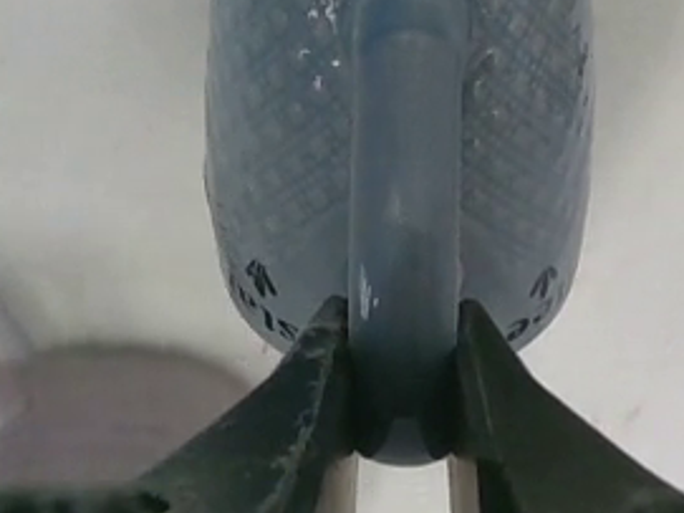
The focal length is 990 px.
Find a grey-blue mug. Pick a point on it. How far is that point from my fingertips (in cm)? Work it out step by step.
Where the fingertips would meet: pixel (405, 320), depth ~ 14.9 cm
Grey-blue mug: pixel (397, 102), depth ~ 11.9 cm
Forward = object depth - fingertip depth = 11.9 - 14.9 = -3.0 cm
Right of the fingertips ~ -0.1 cm
Down from the fingertips ~ -3.0 cm
Distance = sqrt(forward**2 + right**2 + down**2) = sqrt((-3.0)**2 + (-0.1)**2 + (-3.0)**2) = 4.2 cm
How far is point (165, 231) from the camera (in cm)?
22.7
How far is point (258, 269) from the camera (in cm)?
15.5
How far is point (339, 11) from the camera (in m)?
0.126
